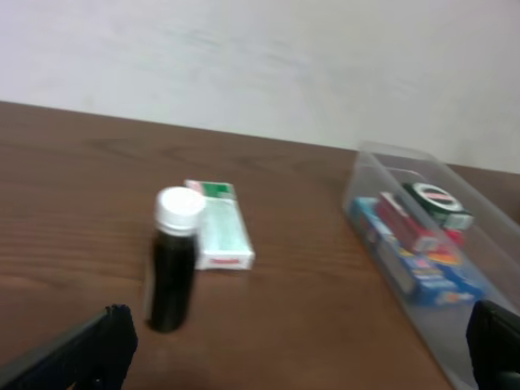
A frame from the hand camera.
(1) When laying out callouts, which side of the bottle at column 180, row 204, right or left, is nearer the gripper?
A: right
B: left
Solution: A
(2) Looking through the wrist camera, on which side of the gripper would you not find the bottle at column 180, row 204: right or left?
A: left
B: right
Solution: B
